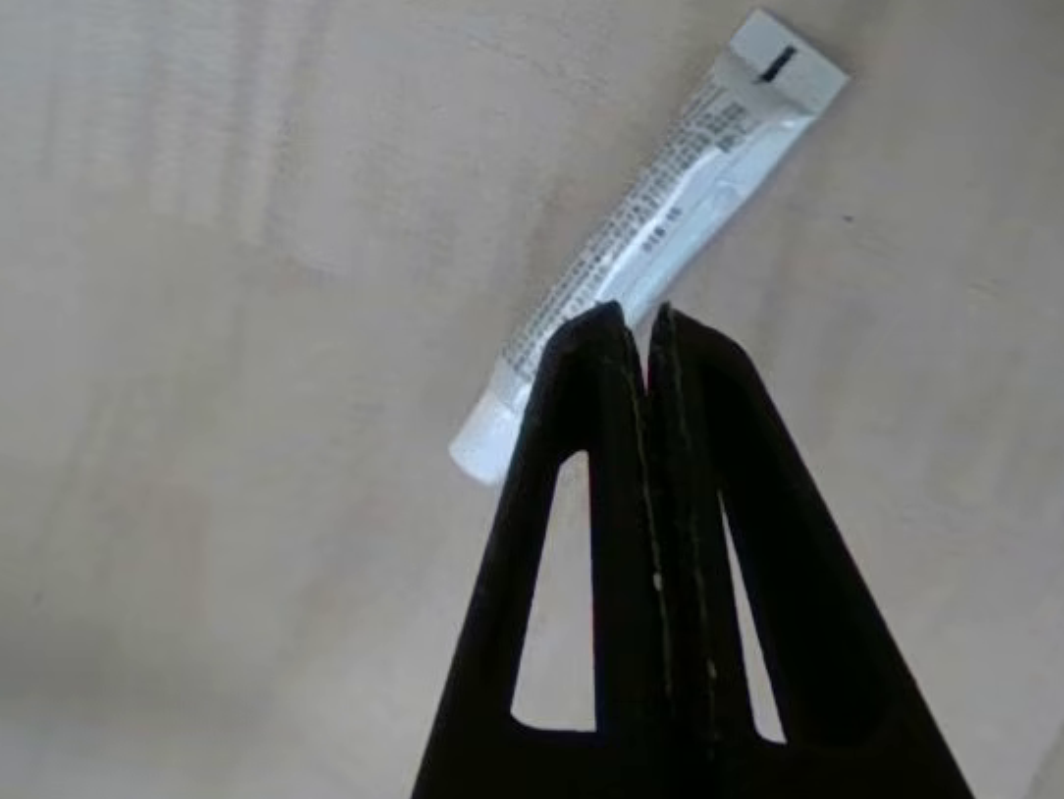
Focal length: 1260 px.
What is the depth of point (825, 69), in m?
0.16
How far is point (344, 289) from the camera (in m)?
0.19
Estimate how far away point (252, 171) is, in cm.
18.5
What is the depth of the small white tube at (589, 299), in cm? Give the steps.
Physical size ~ 7.9 cm
Endpoints: (456, 460), (806, 39)
Size in the image = sqrt((806 - 456)**2 + (460 - 39)**2) = 547 px
Depth = focal length * physical size / size in the image = 1260 * 7.9 / 547 = 18.2 cm
